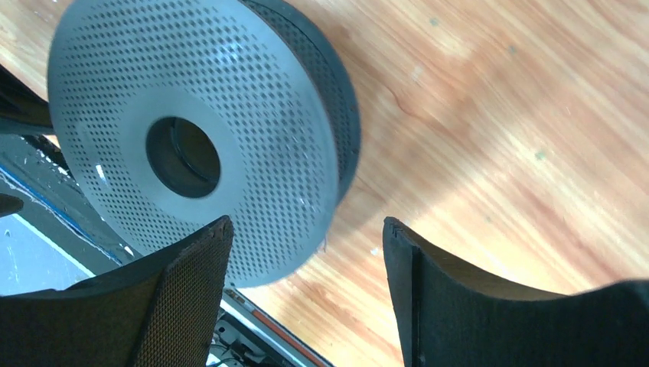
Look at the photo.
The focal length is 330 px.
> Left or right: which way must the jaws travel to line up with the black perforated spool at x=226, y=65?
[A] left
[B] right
[A] left
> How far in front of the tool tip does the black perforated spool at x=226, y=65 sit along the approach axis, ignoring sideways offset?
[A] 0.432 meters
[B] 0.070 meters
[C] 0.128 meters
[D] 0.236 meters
[B] 0.070 meters
